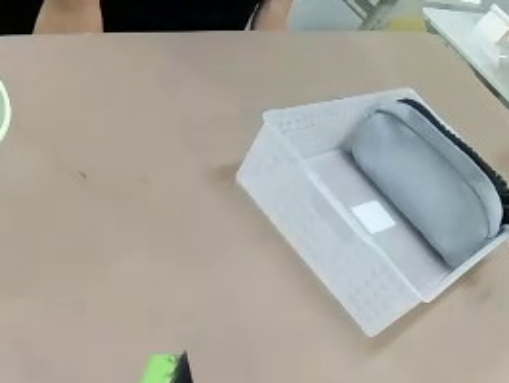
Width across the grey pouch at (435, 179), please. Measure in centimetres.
Approx. 10.0 centimetres
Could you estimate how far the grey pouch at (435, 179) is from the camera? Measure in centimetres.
Approx. 72.2 centimetres
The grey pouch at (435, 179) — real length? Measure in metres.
Approx. 0.185 metres
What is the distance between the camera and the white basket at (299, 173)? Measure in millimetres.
Approx. 580 millimetres
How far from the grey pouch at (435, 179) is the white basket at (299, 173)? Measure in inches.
Approx. 7.7 inches
